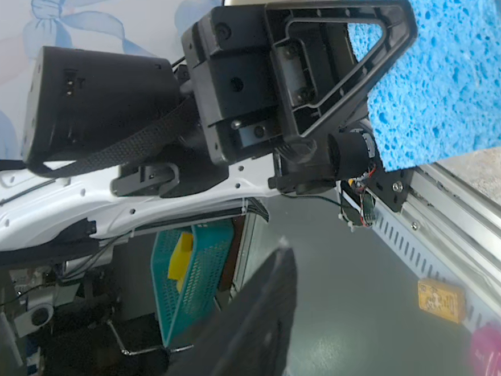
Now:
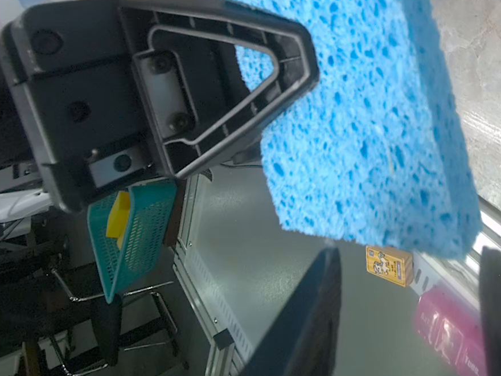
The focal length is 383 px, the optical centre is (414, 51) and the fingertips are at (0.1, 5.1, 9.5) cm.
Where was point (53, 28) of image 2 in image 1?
[226, 22]
